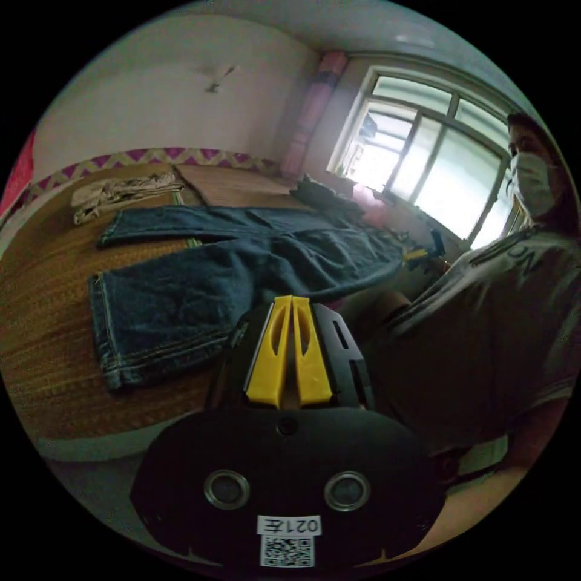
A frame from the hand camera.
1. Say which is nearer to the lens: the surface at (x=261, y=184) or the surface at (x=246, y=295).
The surface at (x=246, y=295).
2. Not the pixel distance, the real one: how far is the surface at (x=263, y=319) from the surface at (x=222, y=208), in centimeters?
69.8 cm.
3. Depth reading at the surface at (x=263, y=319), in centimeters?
9.9 cm.
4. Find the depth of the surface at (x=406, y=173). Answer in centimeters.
167.6 cm.
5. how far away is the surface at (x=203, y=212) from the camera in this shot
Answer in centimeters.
53.9 cm.
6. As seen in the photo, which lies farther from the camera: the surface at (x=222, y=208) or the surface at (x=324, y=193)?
The surface at (x=324, y=193).
